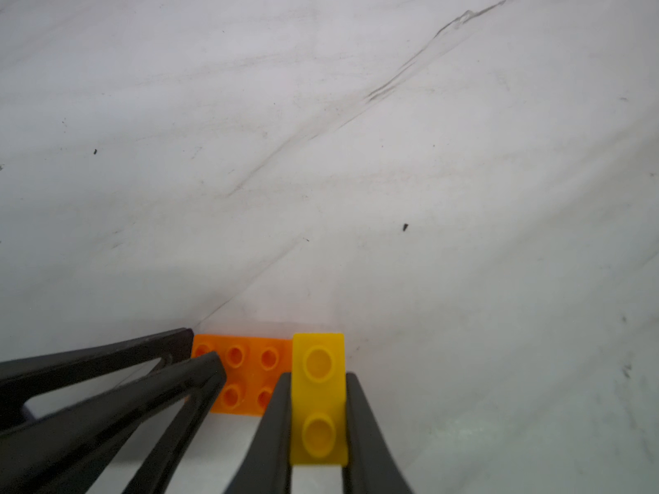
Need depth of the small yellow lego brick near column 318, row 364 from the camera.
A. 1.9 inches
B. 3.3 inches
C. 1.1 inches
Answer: B
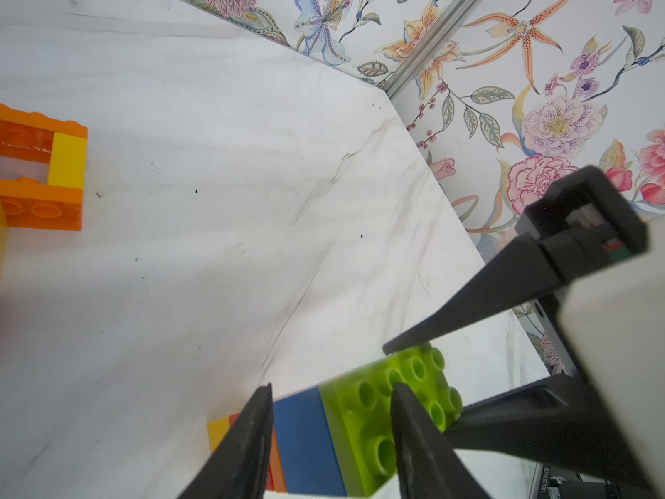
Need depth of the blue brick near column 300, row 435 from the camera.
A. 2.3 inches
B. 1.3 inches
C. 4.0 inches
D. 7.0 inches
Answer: C
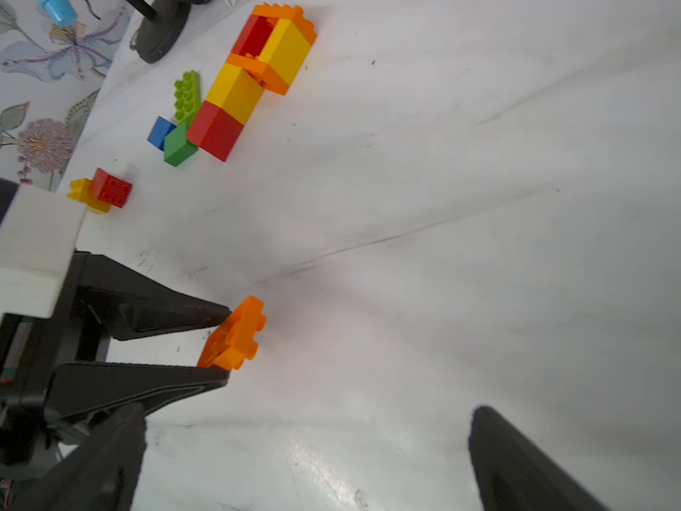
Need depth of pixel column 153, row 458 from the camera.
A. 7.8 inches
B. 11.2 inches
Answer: B
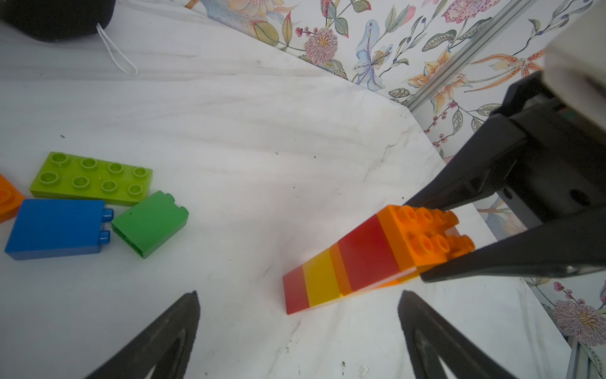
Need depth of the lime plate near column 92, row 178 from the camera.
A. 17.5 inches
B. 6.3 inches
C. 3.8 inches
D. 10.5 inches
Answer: B
